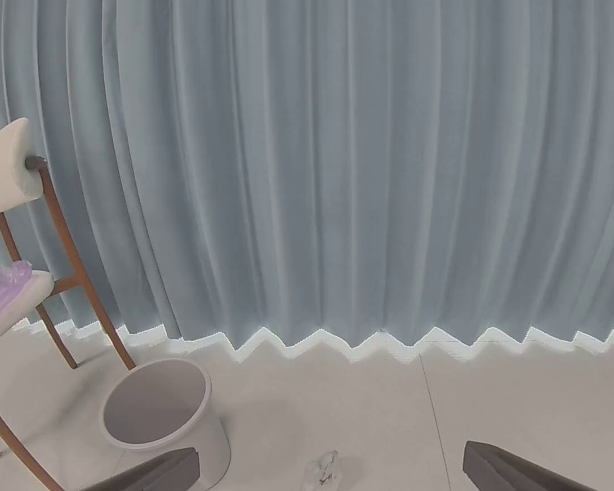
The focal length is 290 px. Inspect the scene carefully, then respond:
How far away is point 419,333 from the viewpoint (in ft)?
2.75

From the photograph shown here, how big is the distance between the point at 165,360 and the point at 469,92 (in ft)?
3.08

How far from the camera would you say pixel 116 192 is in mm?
849

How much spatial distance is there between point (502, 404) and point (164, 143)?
46.24 inches

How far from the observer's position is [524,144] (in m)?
0.61

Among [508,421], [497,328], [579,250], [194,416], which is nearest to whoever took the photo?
[194,416]

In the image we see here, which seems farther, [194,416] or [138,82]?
[138,82]

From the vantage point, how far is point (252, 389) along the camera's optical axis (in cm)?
75.9

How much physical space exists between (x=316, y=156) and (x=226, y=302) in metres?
0.48

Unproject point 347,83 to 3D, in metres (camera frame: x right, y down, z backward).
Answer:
(0.085, -0.371, -0.631)

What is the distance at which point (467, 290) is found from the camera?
2.556 ft

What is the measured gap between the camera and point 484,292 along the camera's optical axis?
74.3 cm

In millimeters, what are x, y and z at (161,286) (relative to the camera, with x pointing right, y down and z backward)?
(-470, 118, -888)

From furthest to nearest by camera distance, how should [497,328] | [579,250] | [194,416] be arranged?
[497,328] > [579,250] > [194,416]

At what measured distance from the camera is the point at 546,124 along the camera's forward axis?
0.60 metres

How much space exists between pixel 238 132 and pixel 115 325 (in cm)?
86.8

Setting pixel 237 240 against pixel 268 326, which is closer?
pixel 237 240

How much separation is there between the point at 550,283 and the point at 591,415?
421mm

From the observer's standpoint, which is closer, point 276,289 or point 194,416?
point 194,416

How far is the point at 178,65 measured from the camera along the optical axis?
2.374ft

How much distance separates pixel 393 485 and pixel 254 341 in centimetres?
65.5

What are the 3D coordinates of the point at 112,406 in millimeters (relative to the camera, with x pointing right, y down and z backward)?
(-399, 297, -461)

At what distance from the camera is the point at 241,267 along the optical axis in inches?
34.97
